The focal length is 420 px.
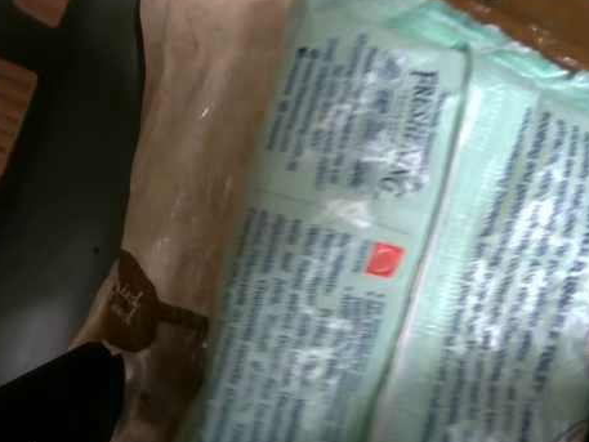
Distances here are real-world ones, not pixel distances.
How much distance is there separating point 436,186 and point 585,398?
0.045 meters

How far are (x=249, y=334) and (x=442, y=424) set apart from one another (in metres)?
0.034

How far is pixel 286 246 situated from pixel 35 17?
0.079 meters

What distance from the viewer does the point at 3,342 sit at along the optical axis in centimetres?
10.9

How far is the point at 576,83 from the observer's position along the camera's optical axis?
2.92 inches

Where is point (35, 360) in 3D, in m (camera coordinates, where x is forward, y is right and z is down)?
(0.111, -0.067, 0.036)

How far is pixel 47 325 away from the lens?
0.111 metres

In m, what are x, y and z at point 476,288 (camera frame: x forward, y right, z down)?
(0.066, 0.029, 0.011)

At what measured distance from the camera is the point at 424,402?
66 mm

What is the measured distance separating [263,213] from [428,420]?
4.2cm

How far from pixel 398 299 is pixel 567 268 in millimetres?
28

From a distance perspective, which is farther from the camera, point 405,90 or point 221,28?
point 221,28

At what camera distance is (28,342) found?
111mm

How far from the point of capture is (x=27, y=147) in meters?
0.104

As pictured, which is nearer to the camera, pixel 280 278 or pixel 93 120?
pixel 280 278

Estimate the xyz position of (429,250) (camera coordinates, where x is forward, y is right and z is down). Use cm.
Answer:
(6.5, 2.1, 0.5)

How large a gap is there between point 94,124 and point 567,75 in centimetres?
10.6

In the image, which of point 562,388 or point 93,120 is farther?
point 93,120

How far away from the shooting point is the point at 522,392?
0.066 metres

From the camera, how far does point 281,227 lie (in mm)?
65

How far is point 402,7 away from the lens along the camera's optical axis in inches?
2.64
